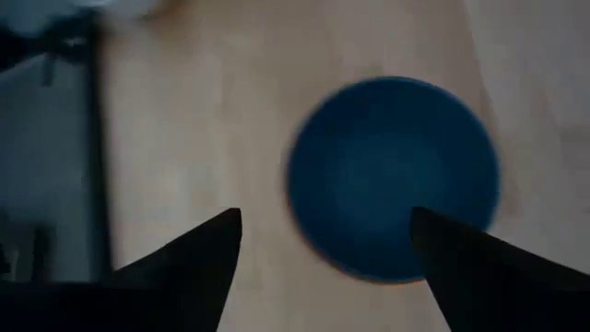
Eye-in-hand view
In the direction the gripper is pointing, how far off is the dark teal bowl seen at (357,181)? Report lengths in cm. The dark teal bowl seen at (357,181) is 15.2 cm ahead.
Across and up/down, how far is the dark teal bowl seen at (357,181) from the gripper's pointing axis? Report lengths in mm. The in-plane displacement from the gripper axis to the dark teal bowl seen at (357,181) amounts to 43 mm right and 46 mm down.
